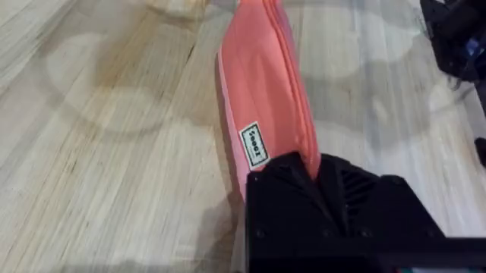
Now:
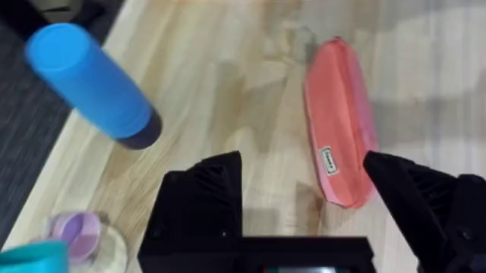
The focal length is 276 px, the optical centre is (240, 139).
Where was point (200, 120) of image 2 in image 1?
[42, 87]
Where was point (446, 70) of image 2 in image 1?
[374, 65]
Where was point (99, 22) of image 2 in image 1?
out of view
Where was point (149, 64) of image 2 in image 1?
out of view
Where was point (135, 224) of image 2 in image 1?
out of view
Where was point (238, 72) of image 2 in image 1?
[121, 31]
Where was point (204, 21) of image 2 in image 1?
out of view
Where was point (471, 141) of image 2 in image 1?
[410, 141]
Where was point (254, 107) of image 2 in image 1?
[141, 77]
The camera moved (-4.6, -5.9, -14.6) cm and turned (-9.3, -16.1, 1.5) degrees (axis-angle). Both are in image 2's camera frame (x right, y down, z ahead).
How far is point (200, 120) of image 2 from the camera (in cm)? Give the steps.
Match in image 1: (42, 87)
Lens distortion: small
Corrected for the turn = (42, 87) rotated by (9.3, 16.1, -1.5) degrees = (135, 53)
Disparity in y = 53 - 120 = -67 px
Pixels from centre = 53 - 139 = -86 px
Depth = (focal length * move down - pixels from centre * move ahead) / disparity = (276 * (-5.9) - (-86) * (-14.6)) / (-67) = (-1628.4 - 1255.6) / (-67) = -2884 / (-67) = 43.0 cm
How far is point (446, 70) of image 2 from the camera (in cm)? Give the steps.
Match in image 1: (374, 65)
Lens distortion: small
Corrected for the turn = (374, 65) rotated by (9.3, 16.1, -1.5) degrees = (500, -15)
Disparity in y = -15 - 70 = -85 px
Pixels from centre = -15 - 139 = -154 px
Depth = (focal length * move down - pixels from centre * move ahead) / disparity = (276 * (-5.9) - (-154) * (-14.6)) / (-85) = (-1628.4 - 2248.4) / (-85) = -3876.8 / (-85) = 45.6 cm
